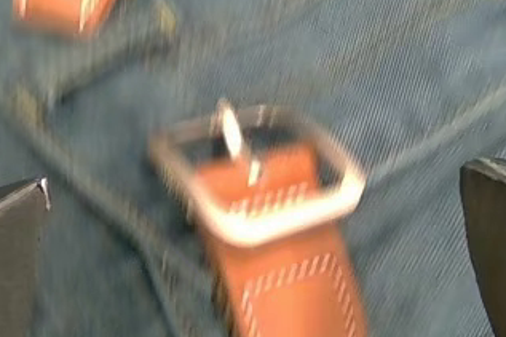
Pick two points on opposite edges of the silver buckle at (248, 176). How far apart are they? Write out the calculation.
Physical size ≈ 4.2 cm
Edge pixels: (190, 205), (329, 136)
Apparent size = √((329 - 190)² + (205 - 136)²) = 155 px
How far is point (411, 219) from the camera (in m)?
0.172
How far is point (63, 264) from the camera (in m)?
0.176
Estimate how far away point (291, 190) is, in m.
0.152
